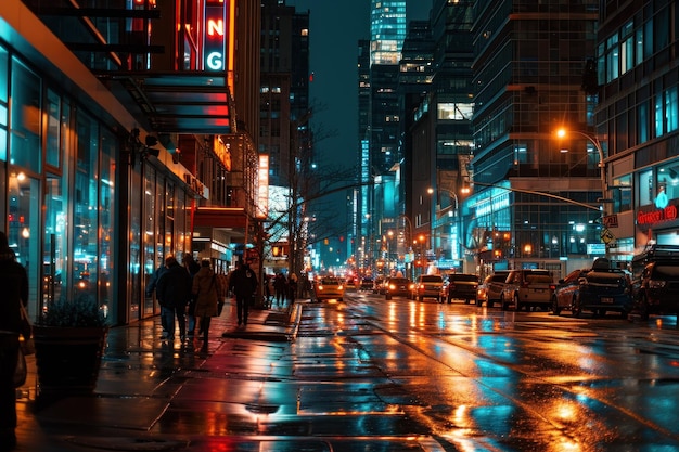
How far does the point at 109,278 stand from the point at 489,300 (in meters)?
28.7

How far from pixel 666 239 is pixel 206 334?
38.6 metres

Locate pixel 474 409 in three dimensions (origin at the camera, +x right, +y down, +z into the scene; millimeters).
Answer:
(1586, 2153, 10188)

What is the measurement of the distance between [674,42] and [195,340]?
119 feet

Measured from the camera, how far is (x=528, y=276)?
41906 mm

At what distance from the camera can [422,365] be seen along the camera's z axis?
15.0 metres

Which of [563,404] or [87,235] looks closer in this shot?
[563,404]

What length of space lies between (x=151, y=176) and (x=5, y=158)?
1382 centimetres

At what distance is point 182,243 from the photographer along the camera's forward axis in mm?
36219

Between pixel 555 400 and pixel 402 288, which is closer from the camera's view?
pixel 555 400

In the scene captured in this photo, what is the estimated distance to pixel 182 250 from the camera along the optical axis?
36.2 meters

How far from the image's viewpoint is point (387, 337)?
2231 centimetres

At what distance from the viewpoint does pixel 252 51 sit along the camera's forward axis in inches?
3081

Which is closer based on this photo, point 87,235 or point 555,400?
point 555,400

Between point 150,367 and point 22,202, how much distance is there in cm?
438

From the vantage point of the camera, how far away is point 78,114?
19.4 meters

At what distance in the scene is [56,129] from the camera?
693 inches

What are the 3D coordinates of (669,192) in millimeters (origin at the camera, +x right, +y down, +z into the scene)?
(18231, -1856, 47875)

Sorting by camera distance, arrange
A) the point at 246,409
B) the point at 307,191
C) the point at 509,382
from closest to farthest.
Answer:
the point at 246,409 → the point at 509,382 → the point at 307,191

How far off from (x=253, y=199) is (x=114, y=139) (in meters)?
44.2

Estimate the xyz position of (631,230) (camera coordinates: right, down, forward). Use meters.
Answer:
(18.19, 0.27, 53.97)

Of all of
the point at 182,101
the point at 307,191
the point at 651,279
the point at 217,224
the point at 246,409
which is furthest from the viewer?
the point at 307,191

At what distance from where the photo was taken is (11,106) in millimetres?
14930
